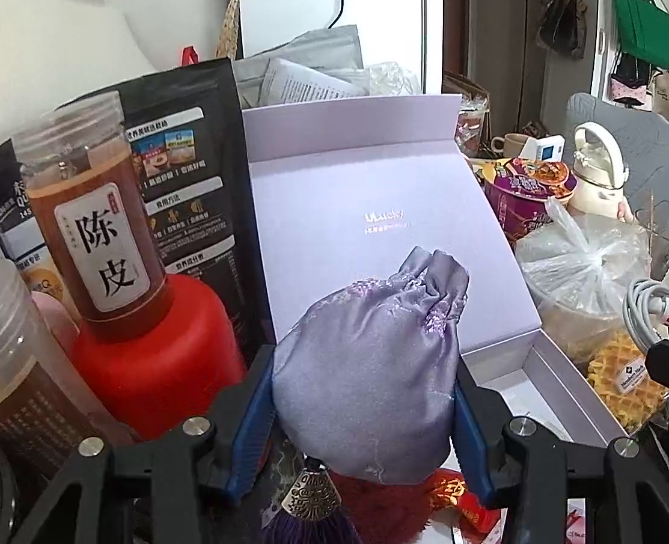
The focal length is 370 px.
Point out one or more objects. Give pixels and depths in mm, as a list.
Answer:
- open lilac gift box (568,393): 251 mm
- lilac embroidered drawstring pouch (375,382): 93 mm
- black pouch (182,170): 241 mm
- purple tassel (306,543): 90 mm
- red canister (158,363): 166 mm

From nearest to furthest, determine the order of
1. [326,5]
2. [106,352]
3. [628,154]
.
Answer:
[106,352], [628,154], [326,5]

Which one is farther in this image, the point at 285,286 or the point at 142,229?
the point at 285,286

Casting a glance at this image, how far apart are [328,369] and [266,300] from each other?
0.197 m

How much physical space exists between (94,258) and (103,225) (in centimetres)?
1.6

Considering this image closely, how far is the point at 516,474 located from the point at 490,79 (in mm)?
3607

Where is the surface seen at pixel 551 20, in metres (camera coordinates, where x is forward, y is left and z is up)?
(1.467, -1.222, 1.435)

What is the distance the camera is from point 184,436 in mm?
75

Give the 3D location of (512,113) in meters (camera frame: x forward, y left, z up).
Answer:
(2.695, -1.517, 1.354)

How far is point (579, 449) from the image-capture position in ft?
0.217

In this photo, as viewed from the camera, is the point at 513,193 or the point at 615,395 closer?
the point at 615,395

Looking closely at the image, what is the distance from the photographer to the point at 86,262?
0.462ft

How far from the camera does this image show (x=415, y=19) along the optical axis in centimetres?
73.3

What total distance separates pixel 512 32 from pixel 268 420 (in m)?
3.341

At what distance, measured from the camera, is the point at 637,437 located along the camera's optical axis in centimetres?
22.8

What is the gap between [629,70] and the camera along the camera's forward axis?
3.846 feet

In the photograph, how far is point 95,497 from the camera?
5.2cm

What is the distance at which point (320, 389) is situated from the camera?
0.095 metres
